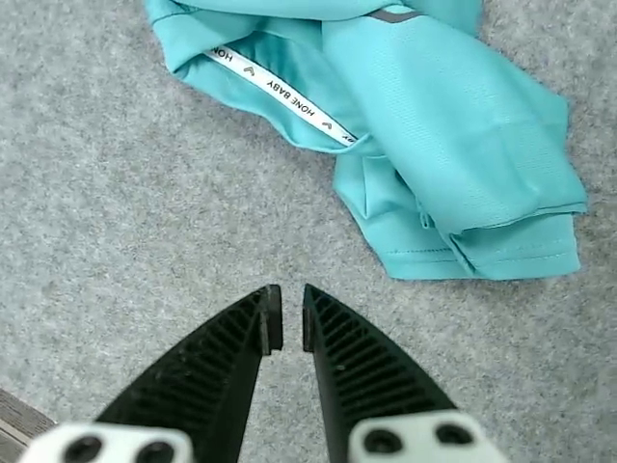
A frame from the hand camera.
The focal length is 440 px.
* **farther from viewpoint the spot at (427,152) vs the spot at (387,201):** The spot at (387,201)
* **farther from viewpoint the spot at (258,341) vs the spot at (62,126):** The spot at (62,126)
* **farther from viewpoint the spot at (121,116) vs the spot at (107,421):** The spot at (121,116)
